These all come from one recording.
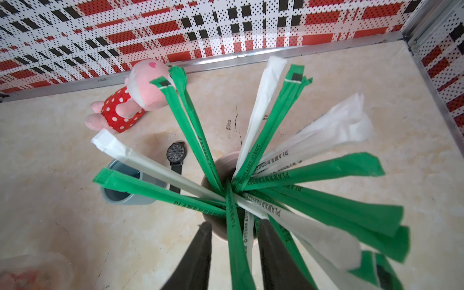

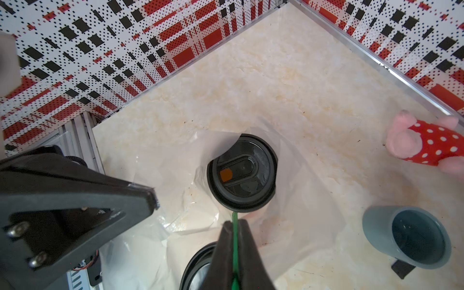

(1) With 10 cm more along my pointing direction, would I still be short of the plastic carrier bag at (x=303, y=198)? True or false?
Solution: true
